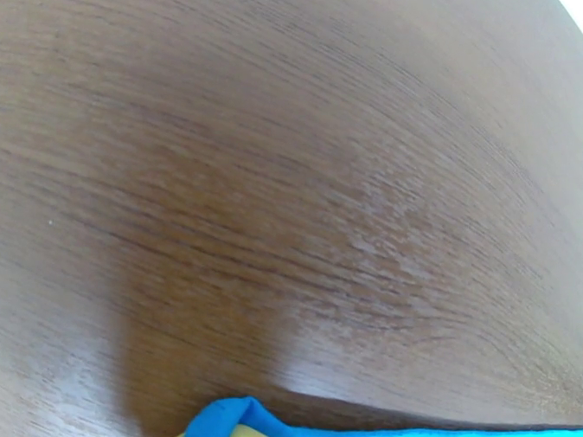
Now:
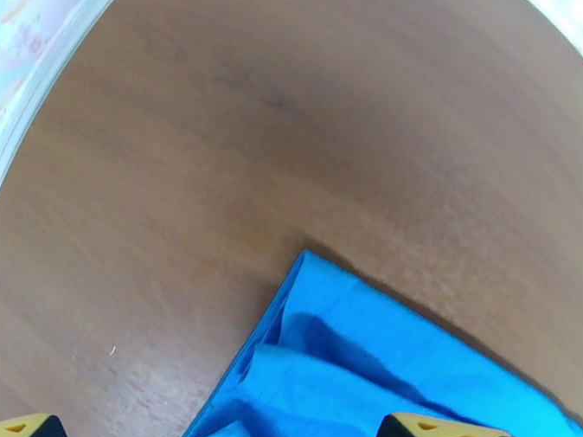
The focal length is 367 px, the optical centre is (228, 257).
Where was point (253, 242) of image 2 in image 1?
out of view
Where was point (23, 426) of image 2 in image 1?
on the gripper
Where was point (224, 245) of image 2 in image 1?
out of view
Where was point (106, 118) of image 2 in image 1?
out of view
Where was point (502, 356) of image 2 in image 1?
out of view
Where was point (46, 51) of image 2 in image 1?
out of view
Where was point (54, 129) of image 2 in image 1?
out of view
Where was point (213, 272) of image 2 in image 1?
out of view
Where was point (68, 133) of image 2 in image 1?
out of view
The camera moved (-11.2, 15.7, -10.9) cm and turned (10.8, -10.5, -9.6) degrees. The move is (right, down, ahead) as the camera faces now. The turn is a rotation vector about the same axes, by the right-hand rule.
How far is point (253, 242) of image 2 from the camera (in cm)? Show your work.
Same point in image 1: out of view, so can't triangulate
Depth ≈ 20.2 cm
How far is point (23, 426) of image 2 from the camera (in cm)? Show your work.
Same point in image 1: it moves with the camera, so can't triangulate
Depth ≈ 7.7 cm
